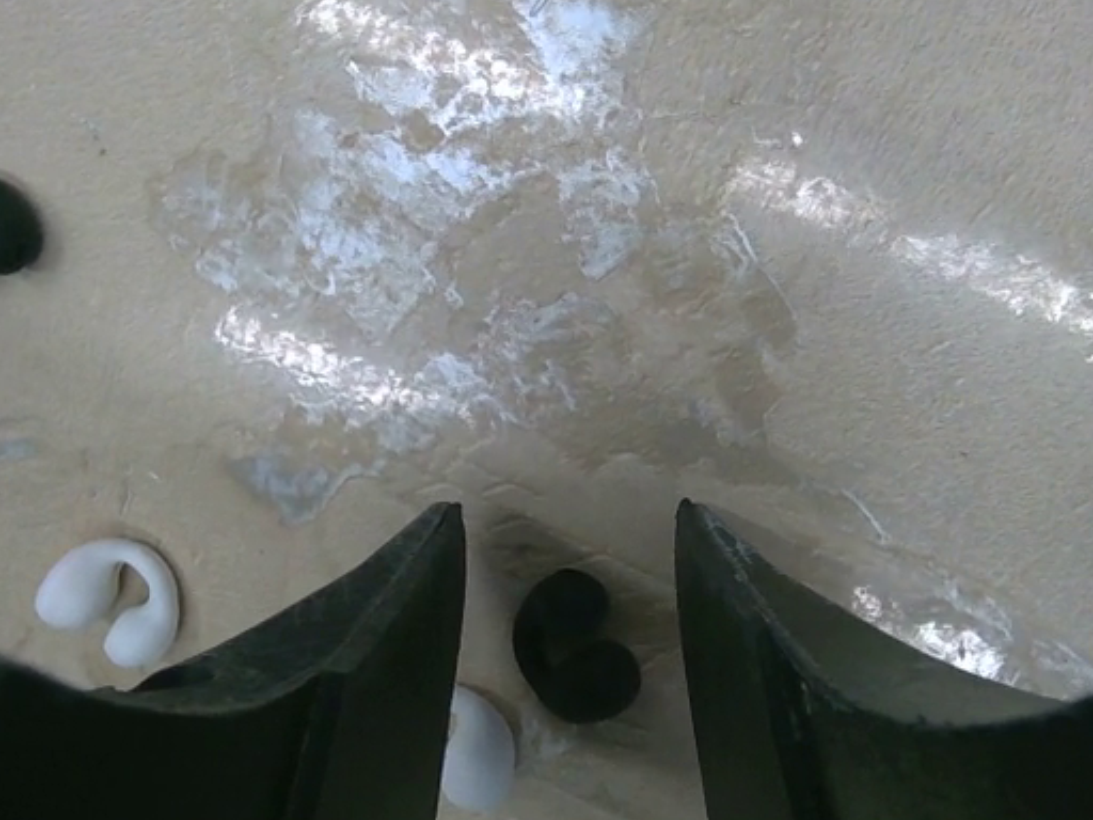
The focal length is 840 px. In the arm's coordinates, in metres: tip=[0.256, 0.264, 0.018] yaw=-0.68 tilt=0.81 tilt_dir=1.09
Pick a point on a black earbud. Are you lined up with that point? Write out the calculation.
Black earbud: pixel (585, 680)
Where the gripper would land if it went straight down: (576, 514)
Error right in the image ≈ 0.003 m
Error up in the image ≈ -0.030 m
Image right, in the arm's axes = (cos(yaw), sin(yaw)) = (cos(-0.68), sin(-0.68)) = (0.778, -0.629)
Image up, in the arm's axes = (-sin(yaw), cos(yaw)) = (0.629, 0.778)
Move = error right · image right + error up · image up = 0.003 · (0.778, -0.629) + (-0.030) · (0.629, 0.778) = (-0.017, -0.025) m
Target = tip + move = (0.256, 0.264) + (-0.017, -0.025) = (0.239, 0.239) m
Distance to move = √((-0.017)² + (-0.025)²) = 0.030 m
Lined up (within 0.02 m)? 0.030 ≥ 0.02, so no
